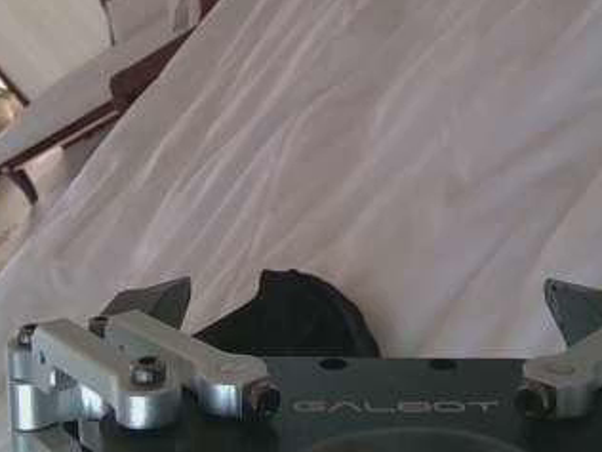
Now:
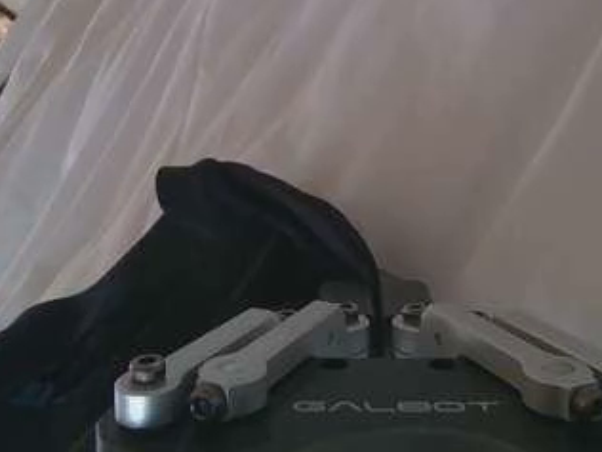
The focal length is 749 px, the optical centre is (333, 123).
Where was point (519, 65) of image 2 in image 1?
[464, 251]
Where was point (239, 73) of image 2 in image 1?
[295, 219]
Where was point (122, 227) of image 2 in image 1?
[202, 307]
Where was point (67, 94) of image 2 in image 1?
[139, 202]
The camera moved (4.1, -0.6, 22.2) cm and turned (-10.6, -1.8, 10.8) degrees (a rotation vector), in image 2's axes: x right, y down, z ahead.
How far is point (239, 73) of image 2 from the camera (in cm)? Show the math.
In image 1: (295, 219)
Lens distortion: small
Without the rotation = (295, 219) rotated by (10.6, 1.8, -10.8) degrees = (324, 84)
Parallax in x = 324 − 239 = 85 px
Pixels from centre = 324 − 333 = -9 px
Depth = (focal length × move right − pixels from centre × move ahead) ÷ parallax = (749 × 4.1 − (-9) × 22.2) ÷ 85 = (3070.9 − (-199.8)) ÷ 85 = 3270.7 ÷ 85 = 38.5 cm
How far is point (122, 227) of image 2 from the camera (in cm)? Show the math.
In image 1: (202, 307)
Lens distortion: small
Without the rotation = (202, 307) rotated by (10.6, 1.8, -10.8) degrees = (252, 183)
Parallax in x = 252 − 122 = 130 px
Pixels from centre = 252 − 333 = -81 px
Depth = (focal length × move right − pixels from centre × move ahead) ÷ parallax = (749 × 4.1 − (-81) × 22.2) ÷ 130 = (3070.9 − (-1798.2)) ÷ 130 = 4869.1 ÷ 130 = 37.5 cm
